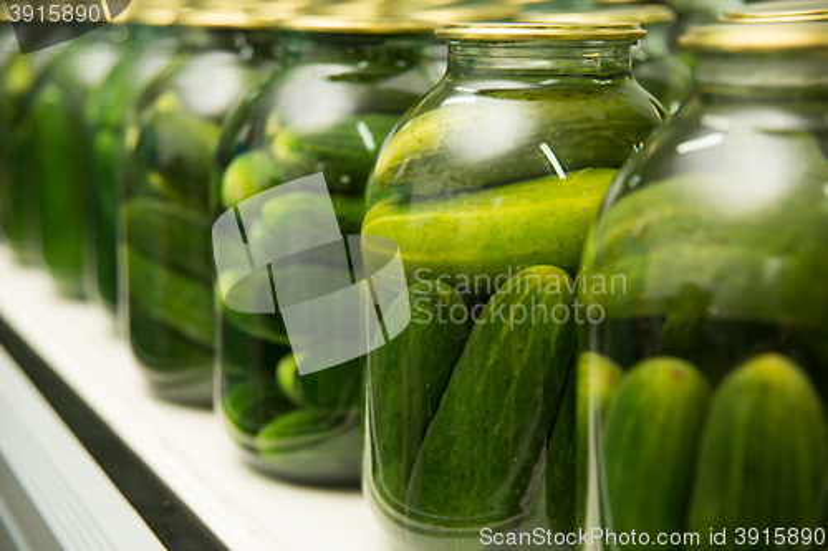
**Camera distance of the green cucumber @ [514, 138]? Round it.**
72 centimeters

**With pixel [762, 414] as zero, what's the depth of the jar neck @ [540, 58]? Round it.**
13 centimeters

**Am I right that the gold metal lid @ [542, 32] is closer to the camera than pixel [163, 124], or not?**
yep

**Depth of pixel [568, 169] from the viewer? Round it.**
71 centimeters

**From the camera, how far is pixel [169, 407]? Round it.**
108 centimeters

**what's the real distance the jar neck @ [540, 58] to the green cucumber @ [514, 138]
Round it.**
4 centimeters

